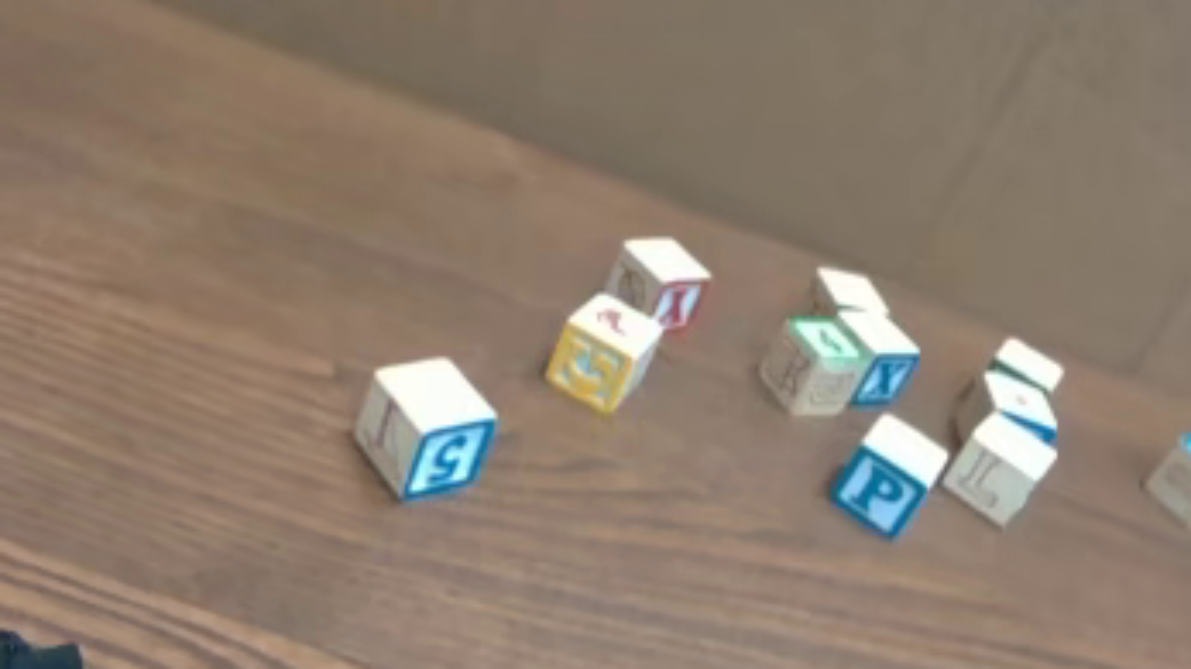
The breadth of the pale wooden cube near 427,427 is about 1.6 in.
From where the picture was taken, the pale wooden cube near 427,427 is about 13.4 in away.
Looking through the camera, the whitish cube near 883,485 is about 16.6 in away.
